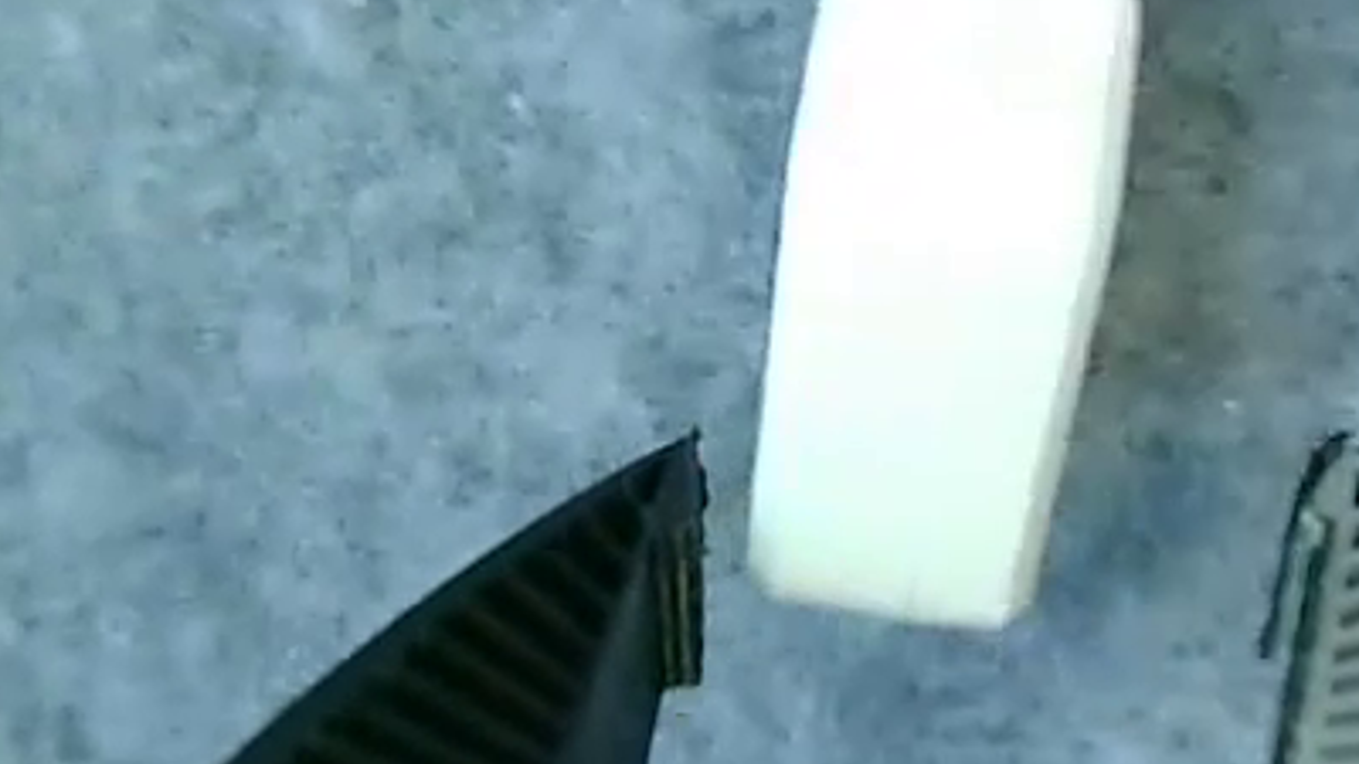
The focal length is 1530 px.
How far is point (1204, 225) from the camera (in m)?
0.13
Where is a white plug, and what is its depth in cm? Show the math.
Position in the image: (939, 246)
Endpoints: (817, 17), (1140, 60)
Size in the image = sqrt((1140 - 817)^2 + (60 - 17)^2) = 326 px
Actual size ≈ 2.1 cm
Depth = focal length * actual size / size in the image = 1530 * 2.1 / 326 = 9.9 cm
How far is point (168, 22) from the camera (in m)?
0.13
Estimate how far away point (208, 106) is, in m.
0.13
